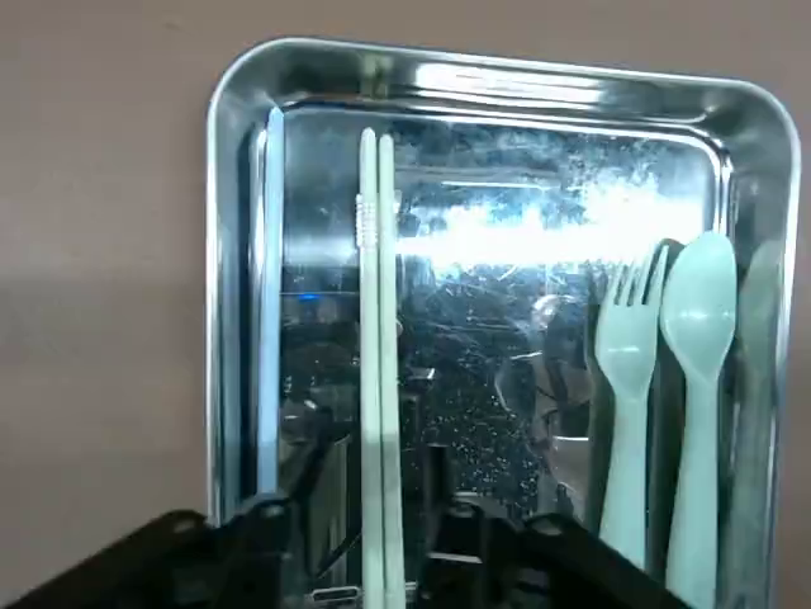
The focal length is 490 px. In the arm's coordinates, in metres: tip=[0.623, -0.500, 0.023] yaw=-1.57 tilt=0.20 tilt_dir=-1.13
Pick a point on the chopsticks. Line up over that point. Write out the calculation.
Chopsticks: at (376, 379)
Spot straight below the gripper: (375, 452)
Gap right in the picture ≈ 0.001 m
Gap up in the picture ≈ 0.026 m
Picture right, in the arm's axes = (cos(yaw), sin(yaw)) = (cos(-1.57), sin(-1.57)) = (0.001, -1.000)
Picture up, in the arm's axes = (-sin(yaw), cos(yaw)) = (1.000, 0.001)
Move = gap right * picture right + gap up * picture up = 0.001 * (0.001, -1.000) + 0.026 * (1.000, 0.001) = (0.026, -0.001) m
Goal = tip + move = (0.623, -0.500) + (0.026, -0.001) = (0.649, -0.501) m
Length of the move = sqrt(0.026^2 + (-0.001)^2) = 0.026 m
Lined up to begin with (within 0.02 m)? 0.026 >= 0.02, so no
